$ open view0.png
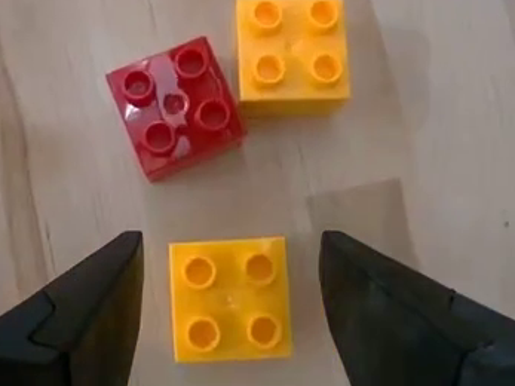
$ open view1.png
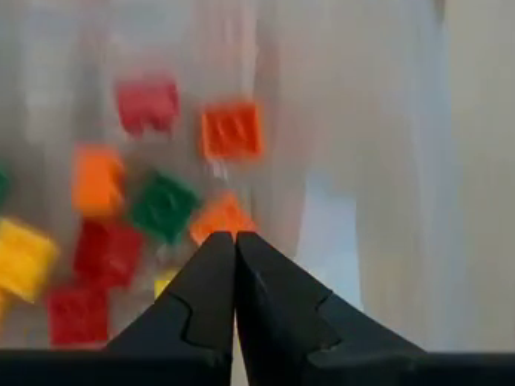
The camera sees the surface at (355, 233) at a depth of 308 mm.
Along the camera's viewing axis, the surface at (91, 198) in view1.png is 238 mm out.
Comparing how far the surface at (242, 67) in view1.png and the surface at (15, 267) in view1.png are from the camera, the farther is the surface at (242, 67) in view1.png.
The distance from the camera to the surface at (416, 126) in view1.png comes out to 314 mm.
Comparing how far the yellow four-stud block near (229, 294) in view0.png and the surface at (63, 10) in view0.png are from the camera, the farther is the surface at (63, 10) in view0.png.
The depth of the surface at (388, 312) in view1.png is 317 mm.
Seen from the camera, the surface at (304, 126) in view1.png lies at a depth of 296 mm.
